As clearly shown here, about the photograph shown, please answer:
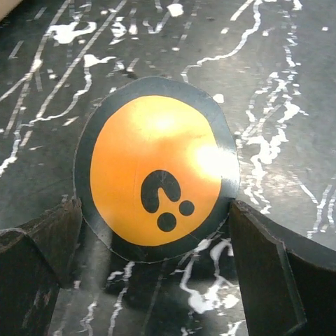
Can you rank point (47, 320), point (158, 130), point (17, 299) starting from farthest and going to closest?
1. point (158, 130)
2. point (47, 320)
3. point (17, 299)

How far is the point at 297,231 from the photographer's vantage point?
0.506 feet

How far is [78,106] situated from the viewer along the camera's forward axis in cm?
15.2

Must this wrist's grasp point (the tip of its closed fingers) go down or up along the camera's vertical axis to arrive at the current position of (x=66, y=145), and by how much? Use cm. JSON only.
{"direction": "up", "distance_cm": 3.1}

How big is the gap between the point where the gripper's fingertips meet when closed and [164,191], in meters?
0.009

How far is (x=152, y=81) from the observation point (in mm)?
150

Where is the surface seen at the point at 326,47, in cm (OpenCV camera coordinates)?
(7.9, -6.0, 15.1)

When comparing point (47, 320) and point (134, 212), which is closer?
point (47, 320)

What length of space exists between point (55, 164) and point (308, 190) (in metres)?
0.129

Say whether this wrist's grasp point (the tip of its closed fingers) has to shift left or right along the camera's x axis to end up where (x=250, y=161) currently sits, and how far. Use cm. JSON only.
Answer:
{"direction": "right", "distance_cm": 4.9}

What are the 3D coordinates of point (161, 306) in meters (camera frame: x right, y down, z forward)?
(-0.003, 0.071, 0.155)

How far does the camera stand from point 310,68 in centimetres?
15.1

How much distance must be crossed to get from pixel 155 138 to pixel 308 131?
7.7 cm

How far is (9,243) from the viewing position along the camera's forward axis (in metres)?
0.089

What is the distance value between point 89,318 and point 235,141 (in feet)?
0.385

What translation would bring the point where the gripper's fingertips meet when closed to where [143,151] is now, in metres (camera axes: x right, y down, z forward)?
(-0.004, -0.027, -0.001)

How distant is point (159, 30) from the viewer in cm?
15.1

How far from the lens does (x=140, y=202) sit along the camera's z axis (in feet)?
0.492

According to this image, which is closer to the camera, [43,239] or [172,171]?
[43,239]

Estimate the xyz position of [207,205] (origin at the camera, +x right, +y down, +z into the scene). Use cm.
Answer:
(1.9, 1.8, 15.0)

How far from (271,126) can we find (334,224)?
0.060 m

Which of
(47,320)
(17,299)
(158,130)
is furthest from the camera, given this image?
(158,130)

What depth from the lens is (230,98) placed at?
15.2 centimetres

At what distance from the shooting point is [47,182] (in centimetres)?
15.3

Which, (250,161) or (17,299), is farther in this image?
(250,161)

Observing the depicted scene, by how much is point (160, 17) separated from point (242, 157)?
8.1 cm

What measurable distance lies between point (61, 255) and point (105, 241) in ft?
0.118
